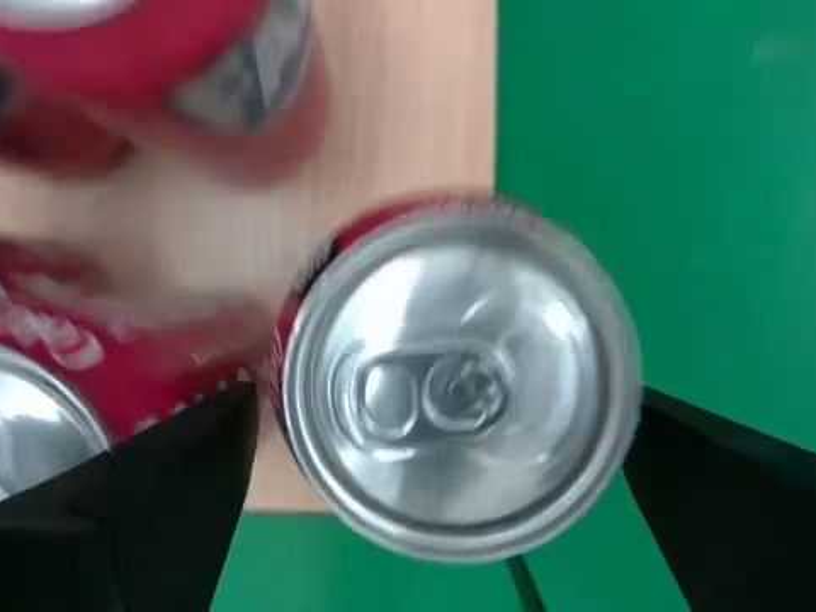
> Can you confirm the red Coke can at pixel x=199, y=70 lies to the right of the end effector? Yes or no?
no
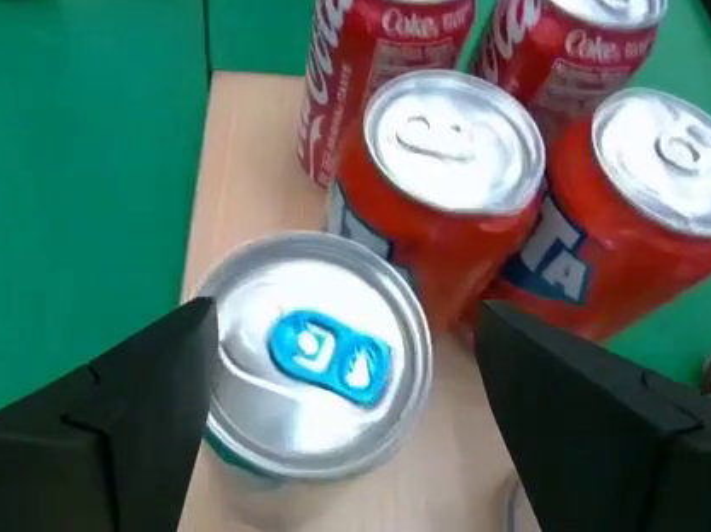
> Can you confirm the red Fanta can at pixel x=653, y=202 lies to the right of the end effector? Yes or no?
yes
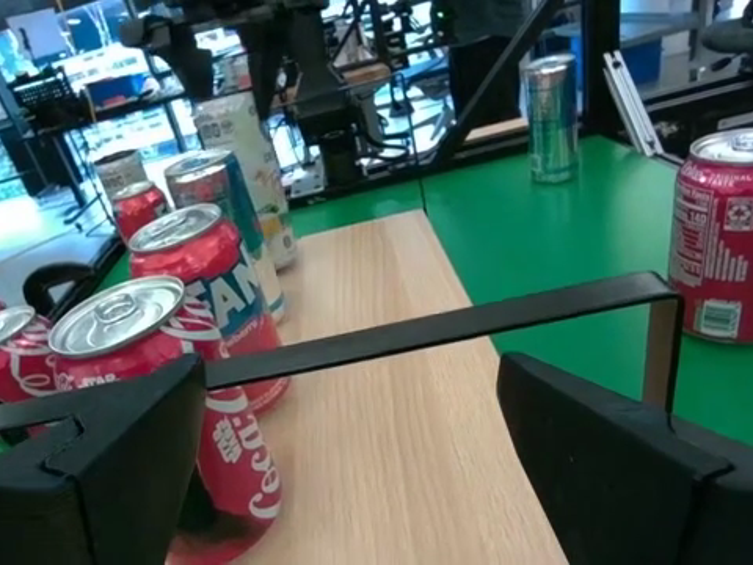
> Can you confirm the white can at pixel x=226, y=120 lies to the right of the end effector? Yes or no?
no
